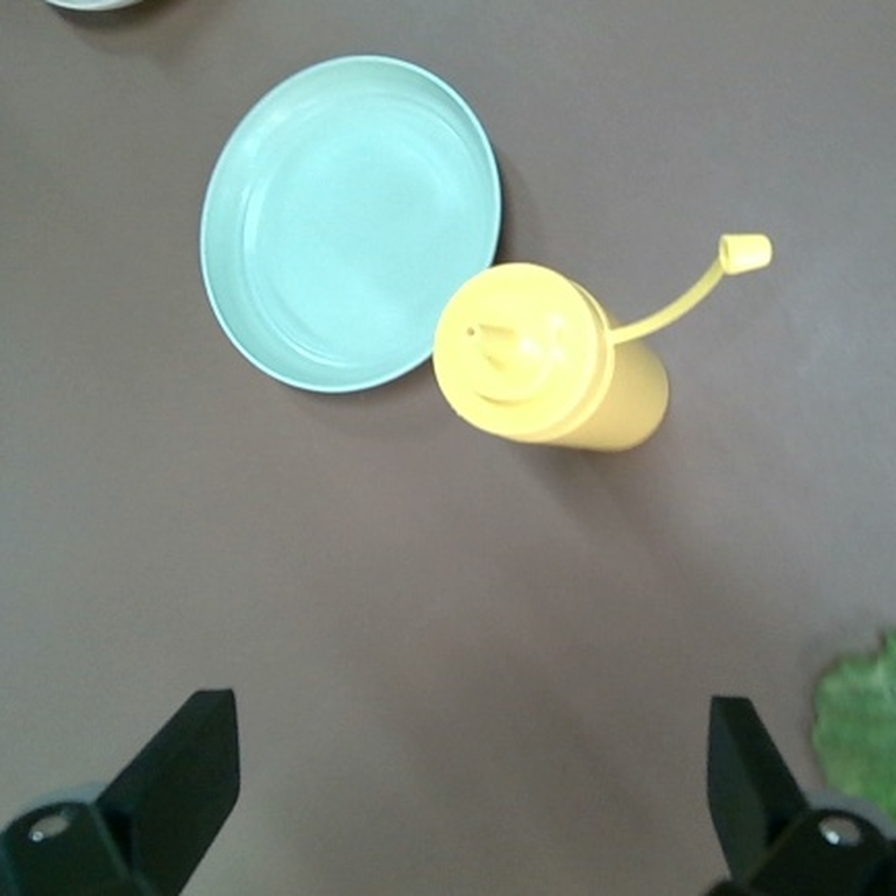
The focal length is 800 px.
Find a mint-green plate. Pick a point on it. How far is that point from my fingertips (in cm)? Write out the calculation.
Where the fingertips would meet: pixel (481, 715), depth ≈ 16.4 cm
Mint-green plate: pixel (352, 207), depth ≈ 48.5 cm
Forward = object depth - fingertip depth = 48.5 - 16.4 = 32.1 cm
Right of the fingertips ≈ -10.0 cm
Down from the fingertips ≈ -19.1 cm
Total distance = sqrt(forward^2 + right^2 + down^2) = sqrt(32.1^2 + (-10.0)^2 + (-19.1)^2) = 38.7 cm
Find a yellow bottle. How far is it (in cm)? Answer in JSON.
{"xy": [536, 367], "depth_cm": 27.0}
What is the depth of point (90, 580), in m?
0.540
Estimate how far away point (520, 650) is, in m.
0.445
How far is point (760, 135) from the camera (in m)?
0.420
